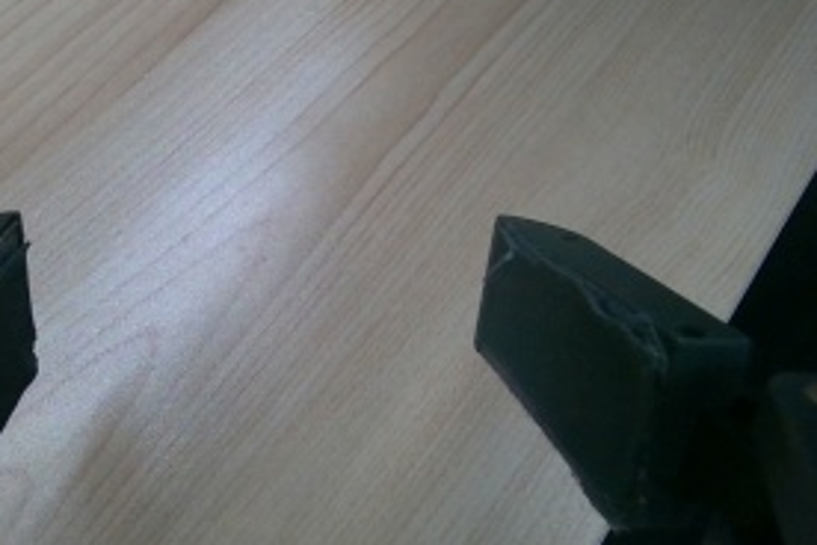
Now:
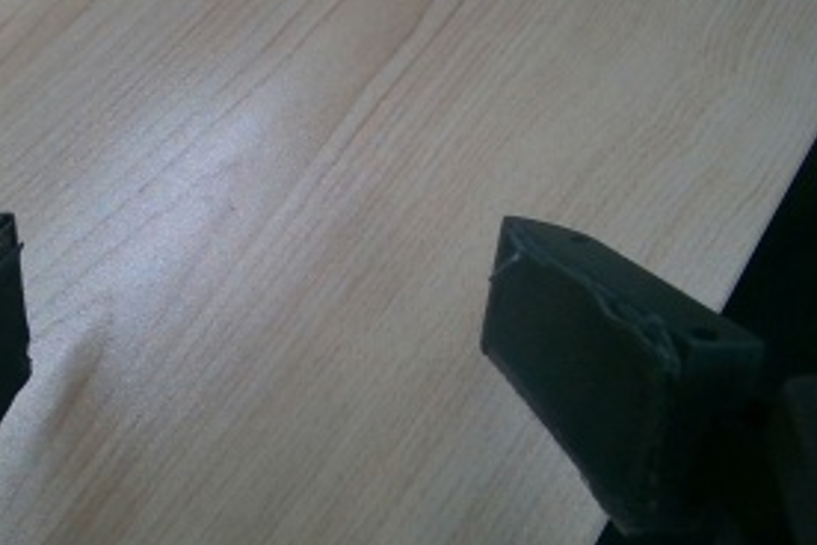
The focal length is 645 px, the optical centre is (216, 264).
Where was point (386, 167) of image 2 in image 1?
[401, 228]
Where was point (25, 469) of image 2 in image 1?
[72, 480]
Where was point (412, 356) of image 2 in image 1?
[420, 397]
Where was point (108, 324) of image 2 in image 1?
[150, 356]
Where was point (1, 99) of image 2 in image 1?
[64, 153]
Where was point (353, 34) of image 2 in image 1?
[375, 110]
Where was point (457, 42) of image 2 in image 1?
[466, 122]
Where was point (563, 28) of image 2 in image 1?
[561, 112]
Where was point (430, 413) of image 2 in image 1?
[435, 449]
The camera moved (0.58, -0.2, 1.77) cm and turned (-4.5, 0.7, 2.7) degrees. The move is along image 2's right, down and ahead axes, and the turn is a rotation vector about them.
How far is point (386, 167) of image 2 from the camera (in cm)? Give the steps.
Match in image 1: (401, 228)
Lens distortion: small
With the camera's turn undone = (401, 228) rotated by (4.5, -0.7, -2.7) degrees = (391, 169)
Shift in x = 391 - 386 = 5 px, too small to triangulate
Depth: about 14.3 cm
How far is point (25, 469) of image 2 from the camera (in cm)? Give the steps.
Match in image 1: (72, 480)
Lens distortion: small
With the camera's turn undone = (72, 480) rotated by (4.5, -0.7, -2.7) degrees = (76, 432)
Shift in x = 76 - 25 = 51 px
Pixels from centre = 76 - 216 = -140 px
Depth = (focal length * move right - pixels from centre * move ahead) / shift = (645 * 0.58 - (-140) * 1.77) / 51 = (374.1 - (-247.8)) / 51 = 621.9 / 51 = 12.2 cm
